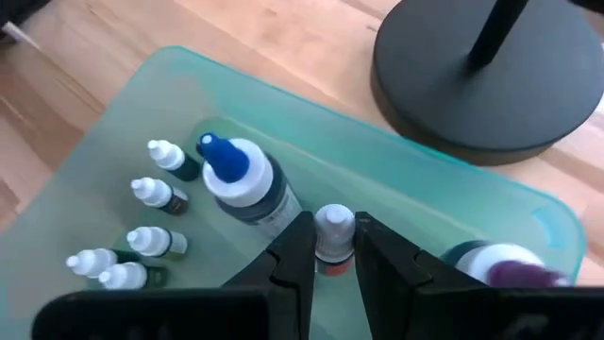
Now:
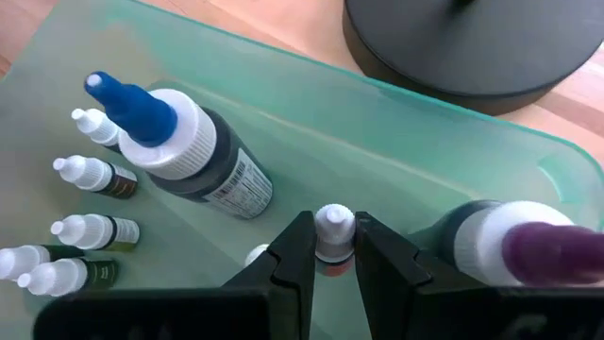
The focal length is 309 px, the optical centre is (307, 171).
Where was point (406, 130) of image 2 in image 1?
[421, 173]
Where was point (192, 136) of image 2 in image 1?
[258, 176]
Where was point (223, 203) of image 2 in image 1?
[268, 226]
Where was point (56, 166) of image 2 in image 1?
[134, 186]
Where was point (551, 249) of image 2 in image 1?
[518, 280]
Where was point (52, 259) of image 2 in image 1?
[118, 261]
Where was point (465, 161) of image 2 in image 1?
[473, 203]
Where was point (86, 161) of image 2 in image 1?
[154, 182]
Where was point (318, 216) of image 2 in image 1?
on the gripper
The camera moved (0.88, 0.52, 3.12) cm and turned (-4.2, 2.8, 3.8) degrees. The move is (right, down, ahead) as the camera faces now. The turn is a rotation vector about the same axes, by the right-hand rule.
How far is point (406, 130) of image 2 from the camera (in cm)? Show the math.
Same point in image 1: (421, 173)
Lens distortion: small
Without the rotation = (421, 173) rotated by (4.2, -2.8, -3.8) degrees = (404, 144)
Shift in y = 144 - 130 = 14 px
Pixels from centre = 144 - 171 = -27 px
Depth = (focal length · move down - pixels from centre · move ahead) / shift = (309 · 0.52 - (-27) · 3.12) / 14 = (160.68 - (-84.24)) / 14 = 244.92 / 14 = 17.5 cm
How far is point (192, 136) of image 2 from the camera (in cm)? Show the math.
Same point in image 1: (258, 176)
Lens distortion: small
Without the rotation = (258, 176) rotated by (4.2, -2.8, -3.8) degrees = (242, 157)
Shift in x = 242 - 192 = 50 px
Pixels from centre = 242 - 307 = -65 px
Depth = (focal length · move right - pixels from centre · move ahead) / shift = (309 · 0.88 - (-65) · 3.12) / 50 = (271.92 - (-202.8)) / 50 = 474.72 / 50 = 9.5 cm
